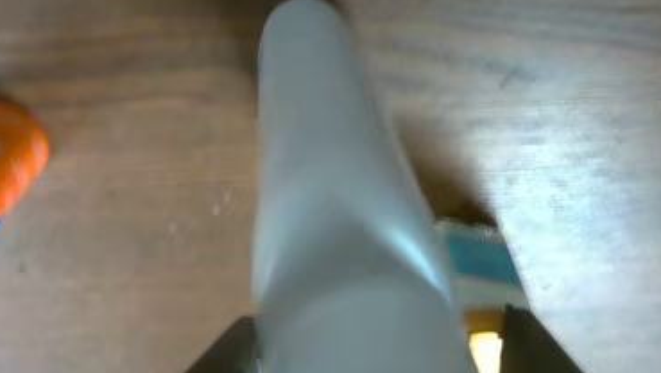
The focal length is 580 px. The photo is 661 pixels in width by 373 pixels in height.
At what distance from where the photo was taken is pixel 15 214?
200 millimetres

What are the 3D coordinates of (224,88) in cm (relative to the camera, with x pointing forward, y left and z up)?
(17.3, 3.1, 2.9)

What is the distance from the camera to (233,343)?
8.5cm

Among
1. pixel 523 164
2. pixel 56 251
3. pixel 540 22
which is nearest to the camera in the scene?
pixel 540 22

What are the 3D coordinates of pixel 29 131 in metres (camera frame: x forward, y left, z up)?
(0.175, 0.089, 0.016)

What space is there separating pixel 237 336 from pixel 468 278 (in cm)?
10.3

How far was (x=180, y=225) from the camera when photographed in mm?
202

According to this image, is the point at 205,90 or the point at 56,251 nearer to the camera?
the point at 205,90

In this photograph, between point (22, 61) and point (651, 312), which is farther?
point (651, 312)

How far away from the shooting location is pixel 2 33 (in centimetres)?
16.4

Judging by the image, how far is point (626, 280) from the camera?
0.217 m

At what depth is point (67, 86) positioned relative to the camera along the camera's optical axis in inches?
6.83

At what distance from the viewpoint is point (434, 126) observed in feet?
0.590

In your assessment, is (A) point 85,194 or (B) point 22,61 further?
(A) point 85,194

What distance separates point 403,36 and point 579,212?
0.297 ft

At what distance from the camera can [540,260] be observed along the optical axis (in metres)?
0.211

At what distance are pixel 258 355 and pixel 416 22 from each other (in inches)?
4.25

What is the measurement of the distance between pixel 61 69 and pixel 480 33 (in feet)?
0.400

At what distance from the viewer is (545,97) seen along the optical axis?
0.174 m

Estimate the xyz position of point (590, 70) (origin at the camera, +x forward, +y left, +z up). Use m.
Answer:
(0.168, -0.078, 0.035)

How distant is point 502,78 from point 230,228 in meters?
0.103

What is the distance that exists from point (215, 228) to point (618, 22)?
143 millimetres

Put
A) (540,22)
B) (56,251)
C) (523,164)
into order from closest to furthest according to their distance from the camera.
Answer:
(540,22), (523,164), (56,251)
